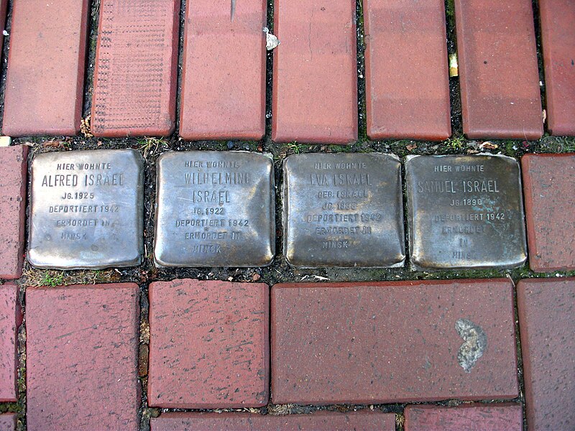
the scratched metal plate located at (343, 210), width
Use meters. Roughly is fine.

I'd estimate 0.09 meters.

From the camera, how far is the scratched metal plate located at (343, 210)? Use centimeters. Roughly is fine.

41 centimeters.

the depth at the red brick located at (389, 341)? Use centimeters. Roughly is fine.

About 41 centimeters from the camera.

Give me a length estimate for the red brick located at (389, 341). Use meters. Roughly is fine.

Best guess, 0.20 meters.

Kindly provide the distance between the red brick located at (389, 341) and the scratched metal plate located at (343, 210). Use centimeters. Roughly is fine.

The distance is about 11 centimeters.

